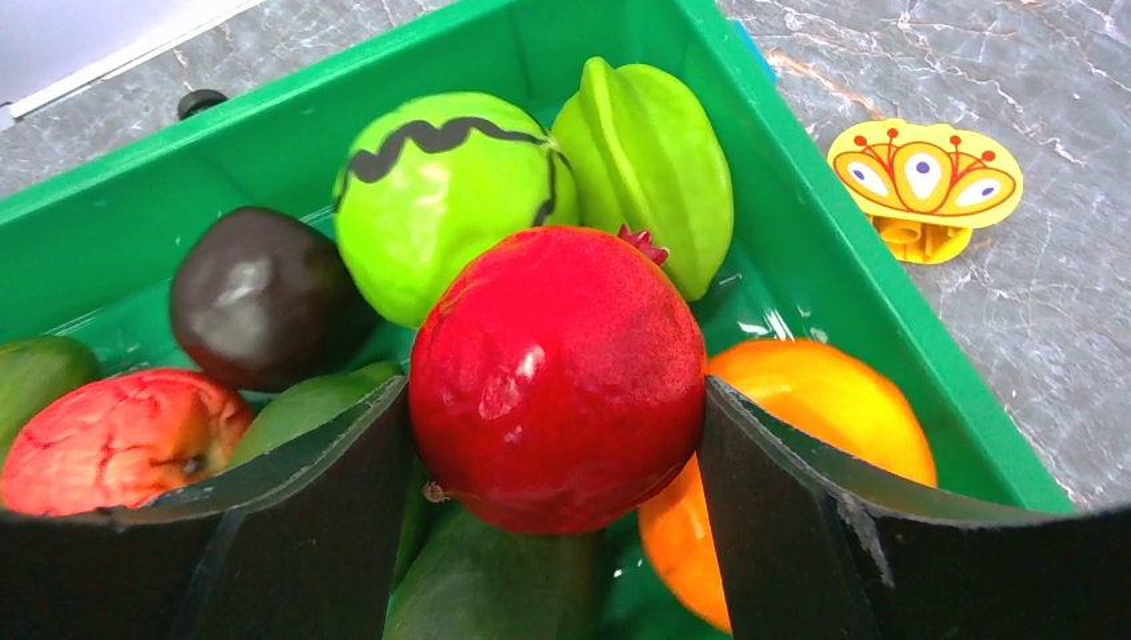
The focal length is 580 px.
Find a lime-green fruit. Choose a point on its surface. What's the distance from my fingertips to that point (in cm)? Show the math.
Where the fingertips would meet: pixel (558, 388), depth ≈ 14.9 cm
Lime-green fruit: pixel (454, 179), depth ≈ 15.9 cm
Ahead = object depth − fingertip depth = 15.9 − 14.9 = 1.0 cm
Right of the fingertips ≈ -2.9 cm
Down from the fingertips ≈ -5.7 cm
Total distance = √(ahead² + right² + down²) = √(1.0² + (-2.9)² + (-5.7)²) = 6.5 cm
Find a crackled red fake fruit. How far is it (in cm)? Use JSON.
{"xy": [559, 356], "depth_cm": 11.3}
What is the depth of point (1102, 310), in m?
0.21
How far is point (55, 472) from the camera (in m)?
0.16
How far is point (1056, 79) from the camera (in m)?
0.24
